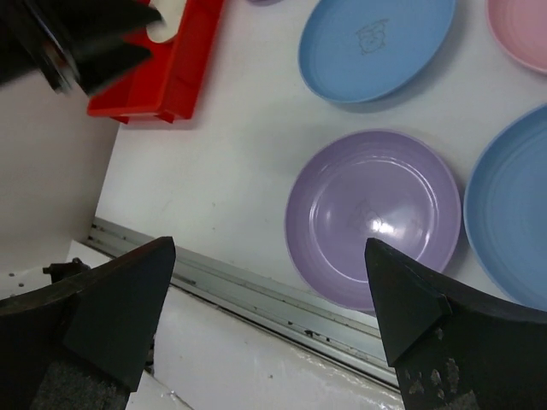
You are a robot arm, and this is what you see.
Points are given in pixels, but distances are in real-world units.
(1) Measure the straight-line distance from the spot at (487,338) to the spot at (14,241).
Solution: 88.7 cm
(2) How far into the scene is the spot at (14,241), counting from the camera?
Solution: 70.5 cm
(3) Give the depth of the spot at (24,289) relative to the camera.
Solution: 45.6 cm
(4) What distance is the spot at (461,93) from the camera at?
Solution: 34.9 cm
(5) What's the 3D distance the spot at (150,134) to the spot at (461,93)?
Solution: 57.1 cm
